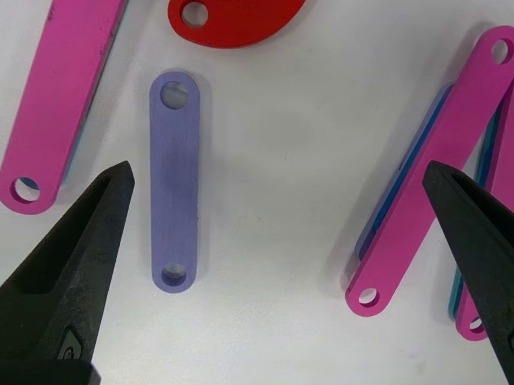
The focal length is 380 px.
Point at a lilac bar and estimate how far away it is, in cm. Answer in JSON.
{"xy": [173, 179], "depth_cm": 14.3}
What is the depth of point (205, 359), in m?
0.172
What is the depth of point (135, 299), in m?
0.160
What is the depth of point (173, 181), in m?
0.143
